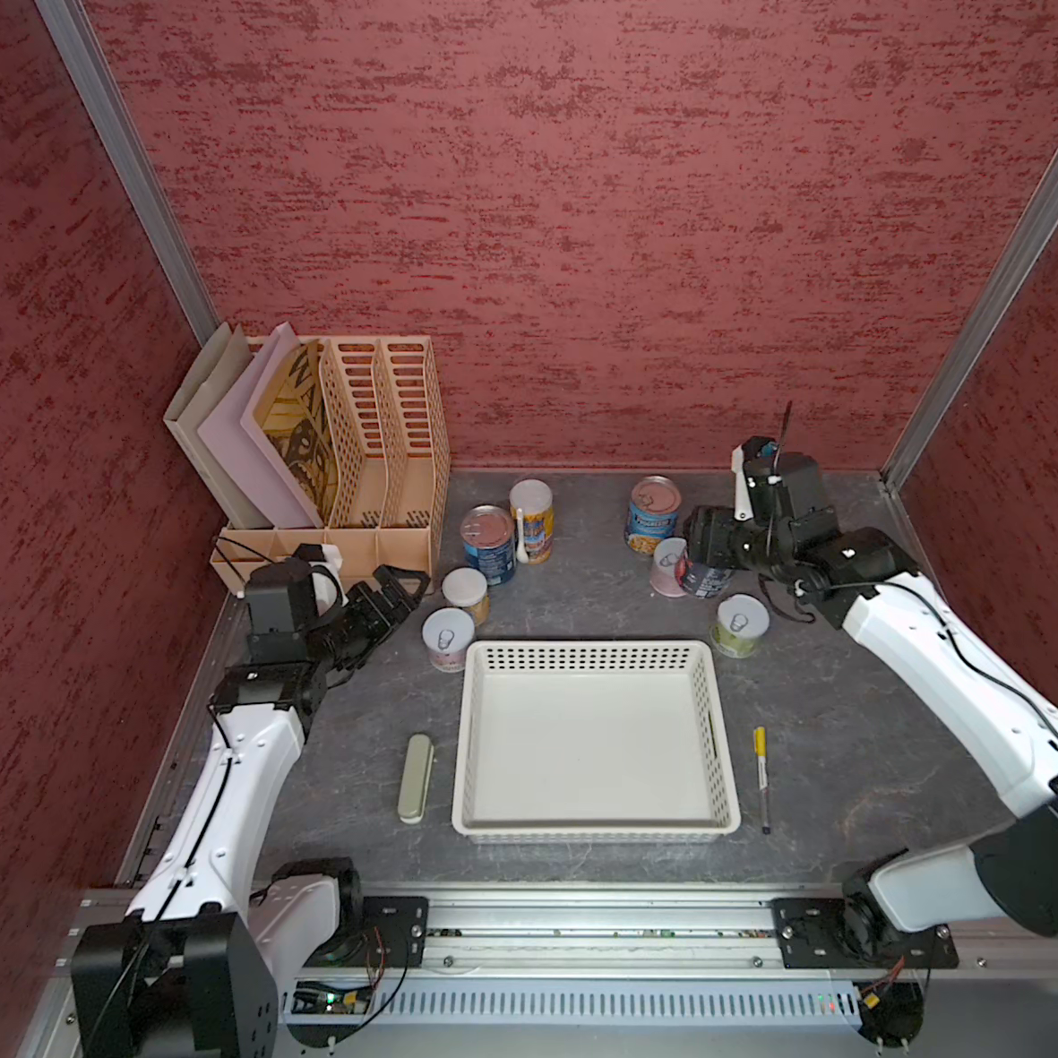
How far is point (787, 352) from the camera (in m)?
1.067
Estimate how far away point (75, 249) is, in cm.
75.4
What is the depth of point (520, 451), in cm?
124.0
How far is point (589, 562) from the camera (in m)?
1.109
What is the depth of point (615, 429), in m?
1.198
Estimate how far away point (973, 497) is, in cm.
105.3
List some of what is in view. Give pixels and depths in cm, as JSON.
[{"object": "yellow black patterned magazine", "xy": [297, 412], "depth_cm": 101.9}, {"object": "pink folder", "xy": [236, 433], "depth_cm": 88.1}, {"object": "beige oblong case", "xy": [420, 751], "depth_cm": 85.7}, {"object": "beige folder", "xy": [226, 356], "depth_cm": 95.7}, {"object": "yellow capped pen", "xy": [761, 734], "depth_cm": 89.9}]
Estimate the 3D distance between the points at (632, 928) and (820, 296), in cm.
91.2
